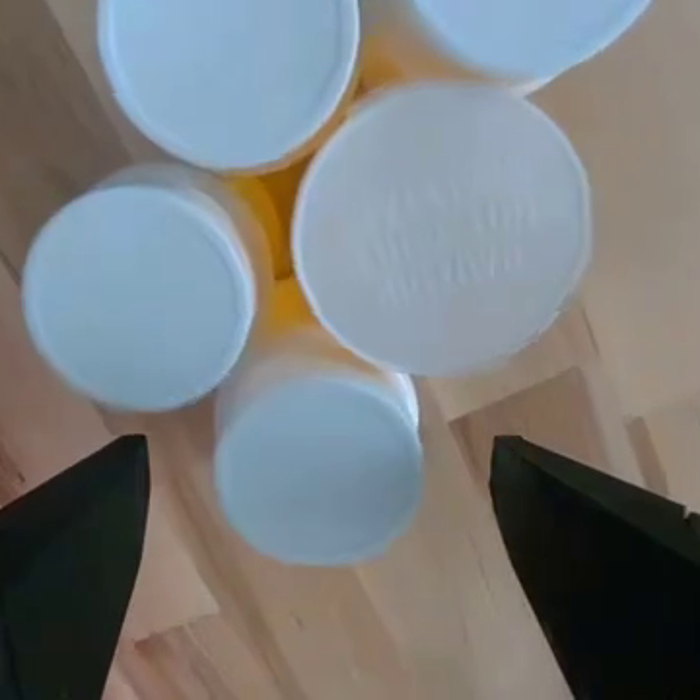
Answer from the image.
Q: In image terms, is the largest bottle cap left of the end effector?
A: no
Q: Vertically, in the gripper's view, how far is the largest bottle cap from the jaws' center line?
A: up by 4 cm
